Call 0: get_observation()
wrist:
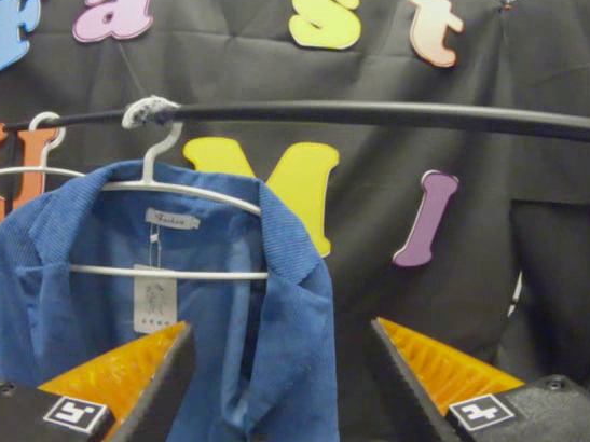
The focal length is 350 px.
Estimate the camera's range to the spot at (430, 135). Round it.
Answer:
About 0.86 meters
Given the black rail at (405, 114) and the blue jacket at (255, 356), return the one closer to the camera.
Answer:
The black rail
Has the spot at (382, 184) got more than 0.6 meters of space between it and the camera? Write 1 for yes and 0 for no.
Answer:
1
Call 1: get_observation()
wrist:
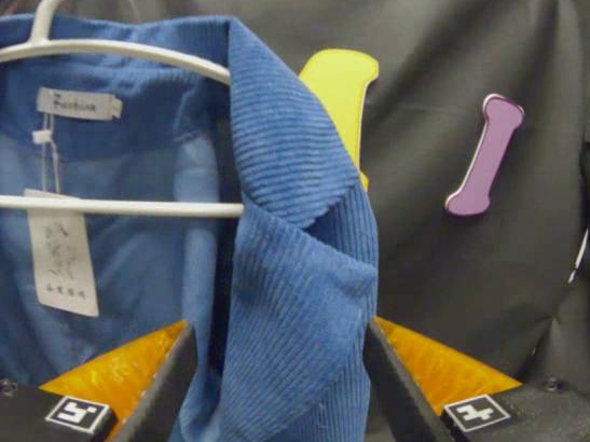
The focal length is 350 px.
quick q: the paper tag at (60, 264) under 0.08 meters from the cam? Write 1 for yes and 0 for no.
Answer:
0
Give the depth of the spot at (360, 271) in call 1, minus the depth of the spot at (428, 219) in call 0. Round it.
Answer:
-0.71 meters
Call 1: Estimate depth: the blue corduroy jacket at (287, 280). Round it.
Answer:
About 0.15 meters
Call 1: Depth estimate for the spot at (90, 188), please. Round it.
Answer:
About 0.17 meters
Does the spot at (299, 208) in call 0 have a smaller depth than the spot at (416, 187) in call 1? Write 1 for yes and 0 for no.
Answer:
0
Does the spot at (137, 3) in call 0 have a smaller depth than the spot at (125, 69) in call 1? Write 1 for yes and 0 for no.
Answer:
0
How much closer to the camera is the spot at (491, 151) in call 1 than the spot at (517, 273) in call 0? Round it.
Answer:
0.26 meters
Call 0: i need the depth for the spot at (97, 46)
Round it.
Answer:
About 0.63 meters
